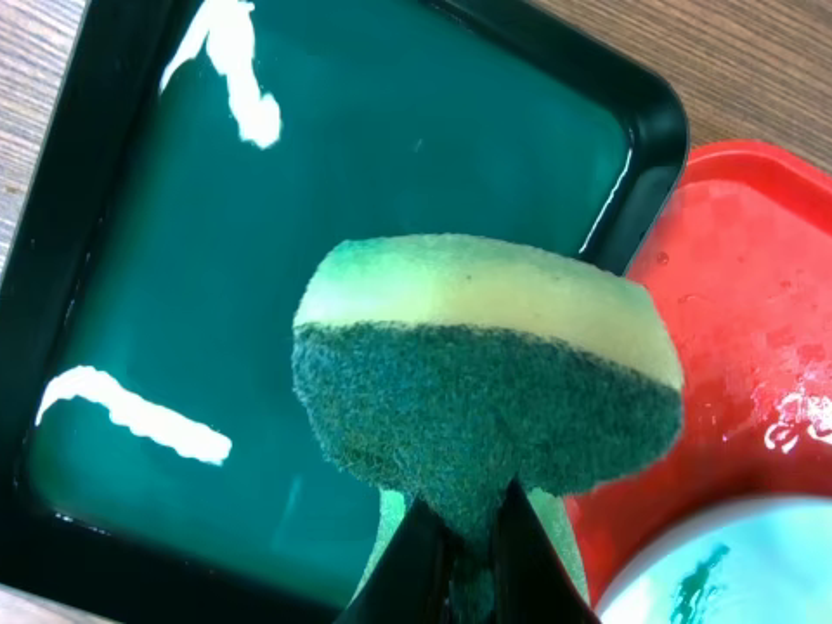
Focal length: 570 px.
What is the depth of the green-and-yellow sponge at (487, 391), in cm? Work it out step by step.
Real size ≈ 4.3 cm
Opposite edges: (487, 238), (487, 533)
Apparent size = 533 − 238 = 295 px
Depth = focal length × real size / apparent size = 570 × 4.3 / 295 = 8.3 cm
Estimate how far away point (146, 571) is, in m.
0.244
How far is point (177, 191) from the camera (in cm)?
21.5
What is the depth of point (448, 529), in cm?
7.9
